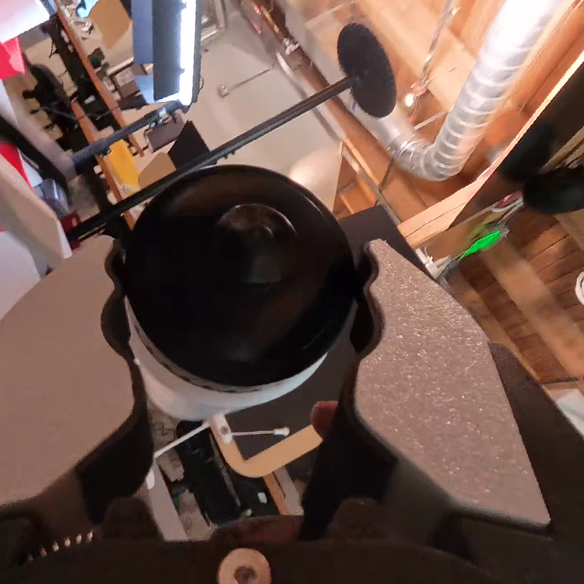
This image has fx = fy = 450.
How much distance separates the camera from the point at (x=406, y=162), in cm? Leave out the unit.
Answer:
368.6
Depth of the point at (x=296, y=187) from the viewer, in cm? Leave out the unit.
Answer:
12.9
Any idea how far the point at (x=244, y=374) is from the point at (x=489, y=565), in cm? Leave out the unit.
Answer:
7.0
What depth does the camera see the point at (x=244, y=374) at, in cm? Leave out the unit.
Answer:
11.8
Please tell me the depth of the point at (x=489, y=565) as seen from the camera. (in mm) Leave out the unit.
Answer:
60
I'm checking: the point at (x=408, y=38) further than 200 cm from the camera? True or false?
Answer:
True
